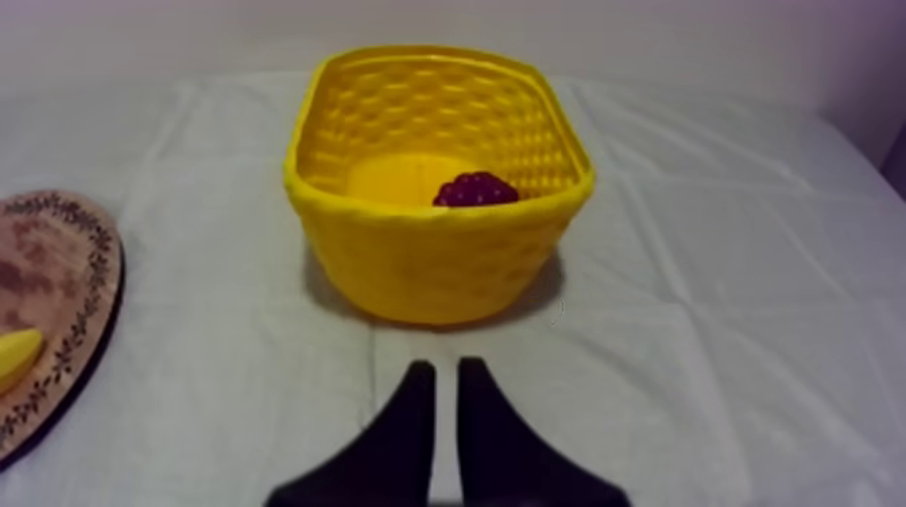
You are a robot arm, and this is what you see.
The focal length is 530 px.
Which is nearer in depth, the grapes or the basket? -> The basket is nearer.
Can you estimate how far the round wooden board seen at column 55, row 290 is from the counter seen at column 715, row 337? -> 50 centimeters or so.
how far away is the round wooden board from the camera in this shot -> About 31 centimeters.
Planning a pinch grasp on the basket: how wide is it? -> I'd estimate 17 centimeters.
